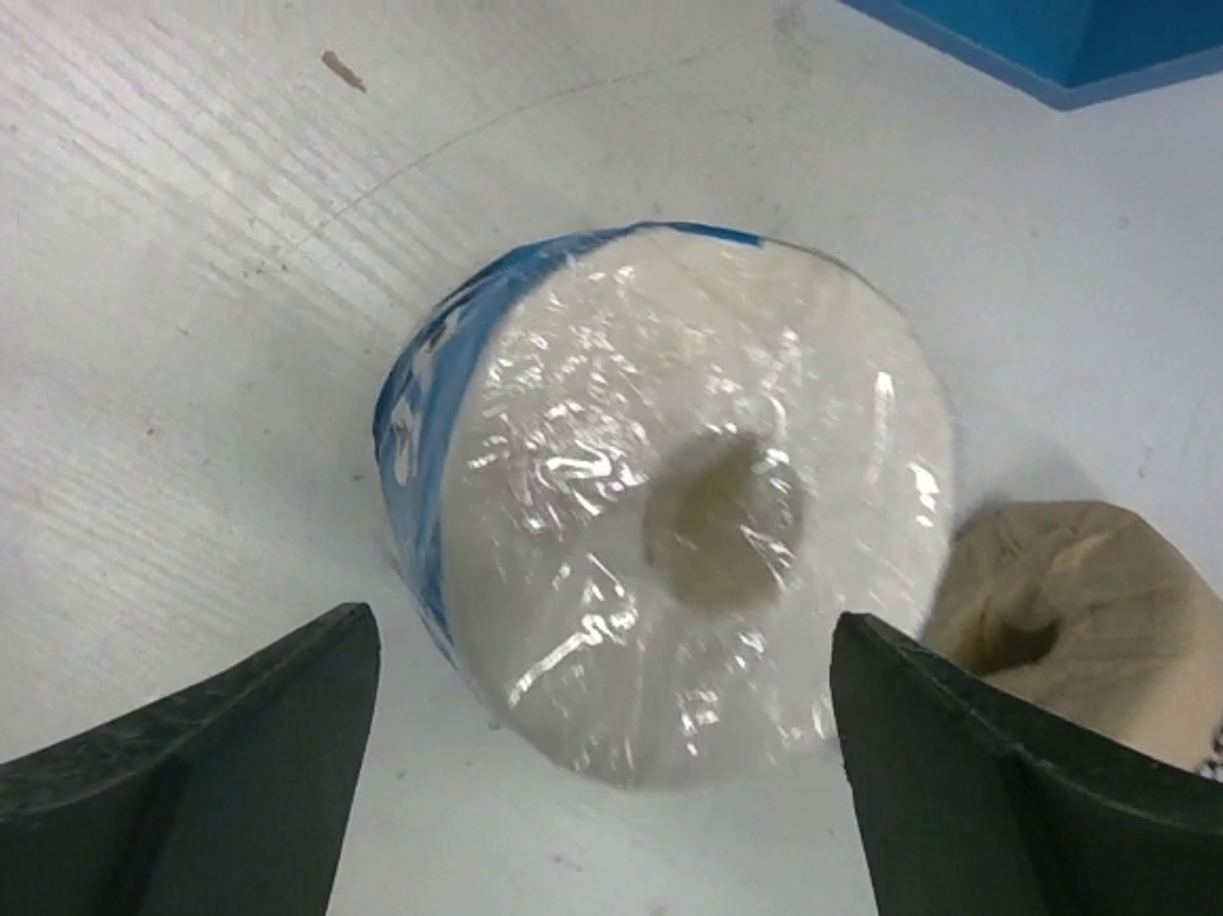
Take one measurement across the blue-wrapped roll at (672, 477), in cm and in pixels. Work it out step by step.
Physical size ~ 10.4 cm
Edge pixels: (617, 231), (737, 765)
Size in the image = sqrt((737 - 617)**2 + (765 - 231)**2) = 547 px
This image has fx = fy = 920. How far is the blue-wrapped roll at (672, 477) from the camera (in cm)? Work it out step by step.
Depth = focal length * physical size / size in the image = 920 * 10.4 / 547 = 17.5 cm
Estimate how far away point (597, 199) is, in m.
0.257
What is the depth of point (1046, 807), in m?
0.075
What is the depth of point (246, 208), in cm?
23.0
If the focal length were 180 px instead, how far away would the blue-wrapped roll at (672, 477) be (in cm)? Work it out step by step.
Depth = focal length * physical size / size in the image = 180 * 10.4 / 547 = 3.4 cm
